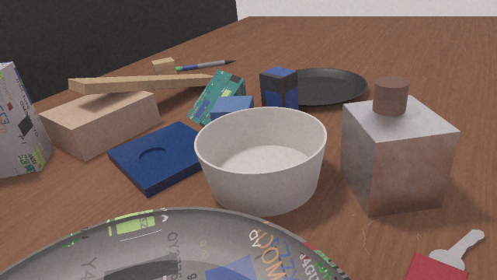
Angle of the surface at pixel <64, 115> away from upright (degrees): 90
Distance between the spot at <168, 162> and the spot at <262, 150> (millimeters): 95
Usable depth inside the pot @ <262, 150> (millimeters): 40
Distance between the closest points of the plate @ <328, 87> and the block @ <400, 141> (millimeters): 120
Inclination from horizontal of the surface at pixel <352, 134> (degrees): 90
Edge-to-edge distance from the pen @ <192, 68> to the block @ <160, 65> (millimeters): 9
